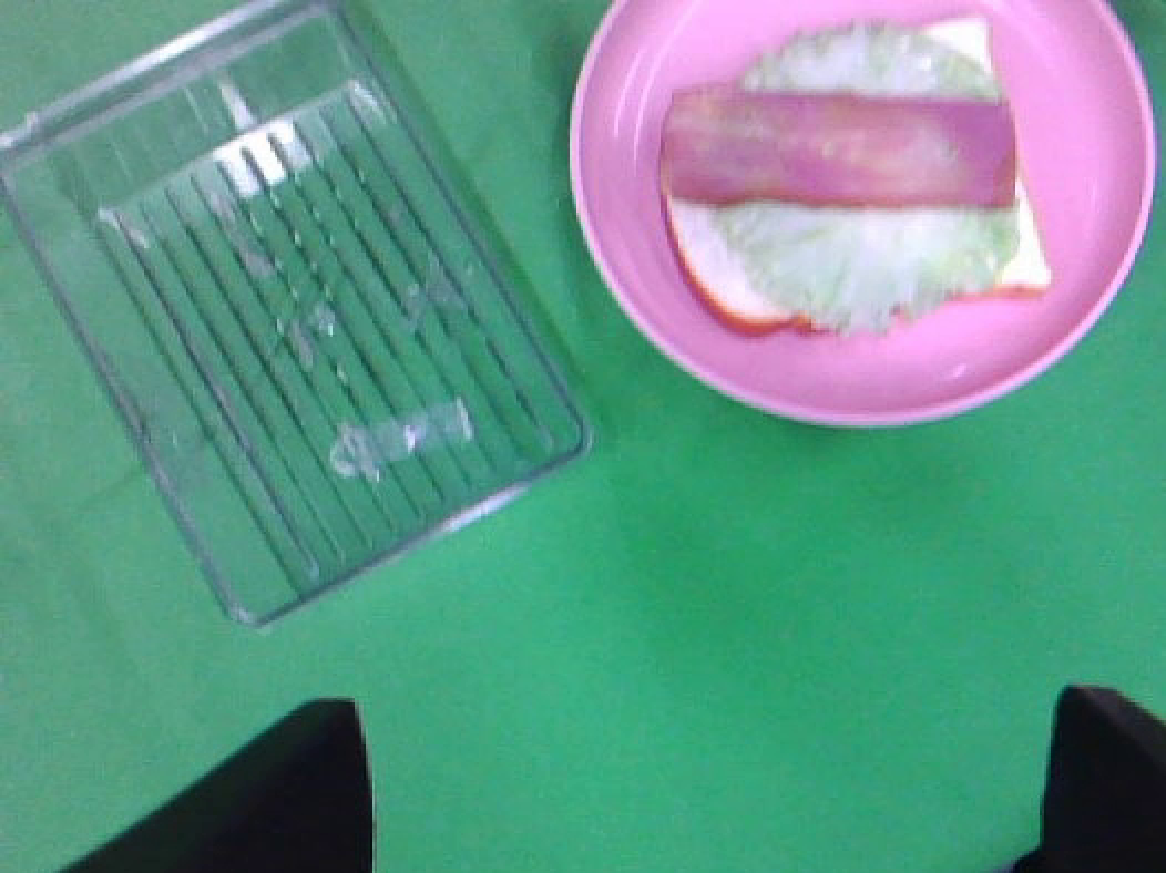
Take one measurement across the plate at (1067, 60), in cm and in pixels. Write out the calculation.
Physical size ≈ 20.1 cm
Opposite edges: (579, 213), (1147, 213)
Size in the image = 1147 - 579 = 568 px
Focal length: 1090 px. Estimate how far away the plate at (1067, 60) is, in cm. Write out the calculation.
Distance = focal length × physical size / size in the image = 1090 × 20.1 / 568 = 38.6 cm
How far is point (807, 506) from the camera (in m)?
0.41
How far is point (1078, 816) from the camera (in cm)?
11.3
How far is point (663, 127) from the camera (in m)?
0.41
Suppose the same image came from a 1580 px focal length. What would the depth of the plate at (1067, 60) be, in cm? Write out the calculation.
Distance = focal length × physical size / size in the image = 1580 × 20.1 / 568 = 55.9 cm
